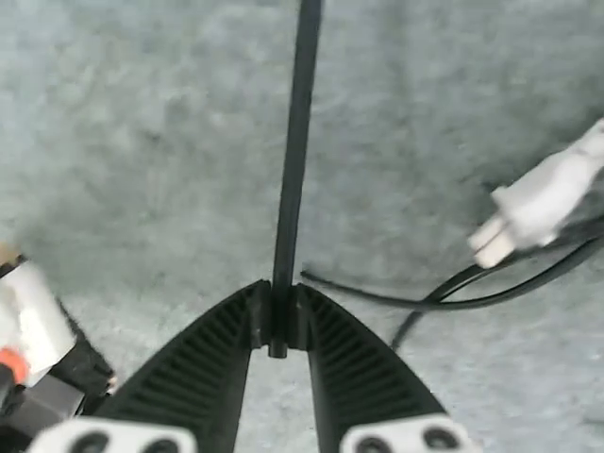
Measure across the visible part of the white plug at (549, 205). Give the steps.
Real size ~ 1.8 cm
Endpoints: (528, 173), (563, 225)
Apparent size = sqrt((563 - 528)**2 + (225 - 173)**2) = 63 px
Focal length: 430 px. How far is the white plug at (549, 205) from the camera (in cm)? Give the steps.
Depth = focal length * real size / apparent size = 430 * 1.8 / 63 = 12.3 cm
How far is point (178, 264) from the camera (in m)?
0.191
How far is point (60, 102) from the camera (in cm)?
16.1
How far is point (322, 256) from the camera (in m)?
0.174
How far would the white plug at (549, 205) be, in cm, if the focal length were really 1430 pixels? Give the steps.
Depth = focal length * real size / apparent size = 1430 * 1.8 / 63 = 40.9 cm
